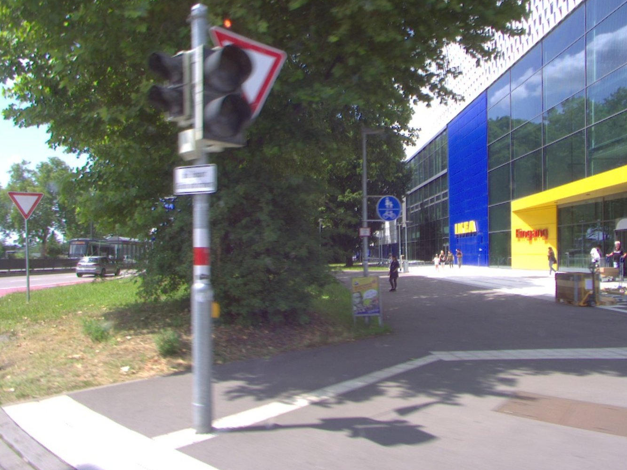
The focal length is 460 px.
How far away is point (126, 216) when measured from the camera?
31.6 feet

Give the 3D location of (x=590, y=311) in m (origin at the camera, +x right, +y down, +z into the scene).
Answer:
(7.78, 2.04, 12.47)

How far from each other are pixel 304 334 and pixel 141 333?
2.91 m

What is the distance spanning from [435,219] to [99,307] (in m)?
49.7

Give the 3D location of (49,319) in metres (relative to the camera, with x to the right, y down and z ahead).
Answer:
(-5.35, 1.66, 9.66)

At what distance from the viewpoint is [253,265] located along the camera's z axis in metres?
8.35

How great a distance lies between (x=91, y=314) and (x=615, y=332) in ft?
36.0

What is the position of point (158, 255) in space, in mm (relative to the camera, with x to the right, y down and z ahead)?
(-2906, 391, 8907)

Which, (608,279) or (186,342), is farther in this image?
(608,279)

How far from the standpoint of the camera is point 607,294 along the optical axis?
15.0 meters

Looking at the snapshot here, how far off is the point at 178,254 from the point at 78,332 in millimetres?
2106

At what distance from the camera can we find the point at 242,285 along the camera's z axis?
27.6ft

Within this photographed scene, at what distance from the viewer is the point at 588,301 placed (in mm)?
13268

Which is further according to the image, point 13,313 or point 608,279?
point 608,279

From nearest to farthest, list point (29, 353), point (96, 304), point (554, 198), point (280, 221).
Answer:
point (29, 353) → point (280, 221) → point (96, 304) → point (554, 198)

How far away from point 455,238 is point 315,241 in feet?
138

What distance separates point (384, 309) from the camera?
15.1 m

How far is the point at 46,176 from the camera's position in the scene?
269 feet

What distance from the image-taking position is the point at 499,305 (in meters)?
14.5

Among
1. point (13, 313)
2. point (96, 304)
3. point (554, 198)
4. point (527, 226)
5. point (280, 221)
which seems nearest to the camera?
point (280, 221)

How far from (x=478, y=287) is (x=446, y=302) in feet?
19.8

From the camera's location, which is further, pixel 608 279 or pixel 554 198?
pixel 554 198

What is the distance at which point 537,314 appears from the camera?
12.3m
